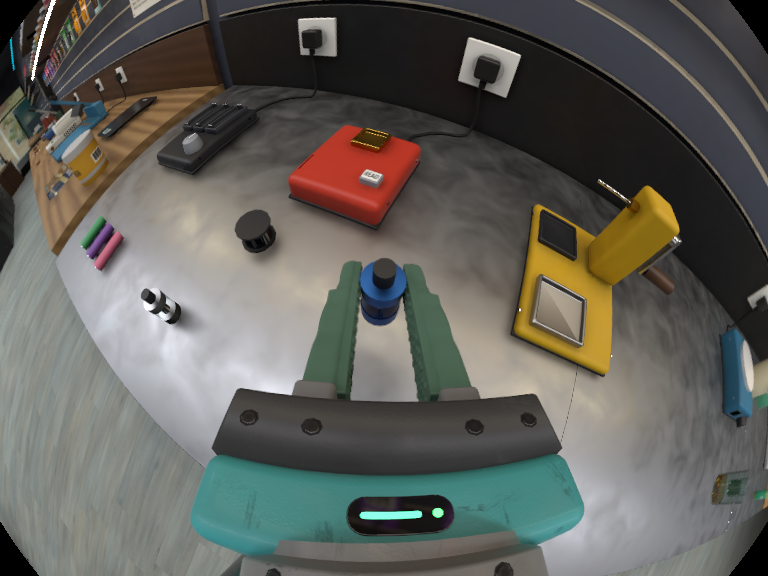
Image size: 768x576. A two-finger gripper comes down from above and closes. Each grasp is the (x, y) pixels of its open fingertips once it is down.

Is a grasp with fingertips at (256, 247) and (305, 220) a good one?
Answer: No

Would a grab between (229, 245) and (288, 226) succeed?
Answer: Yes

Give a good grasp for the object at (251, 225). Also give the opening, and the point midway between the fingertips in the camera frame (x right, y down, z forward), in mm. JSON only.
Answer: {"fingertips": [[234, 248], [281, 222]], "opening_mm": 63, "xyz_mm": [-141, -59, 277]}

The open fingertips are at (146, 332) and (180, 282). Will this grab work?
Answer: Yes

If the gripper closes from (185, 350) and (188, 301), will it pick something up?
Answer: No

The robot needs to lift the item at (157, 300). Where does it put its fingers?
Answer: [[153, 326], [173, 288]]

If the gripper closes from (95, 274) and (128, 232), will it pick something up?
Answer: Yes

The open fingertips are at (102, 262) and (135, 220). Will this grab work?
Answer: No

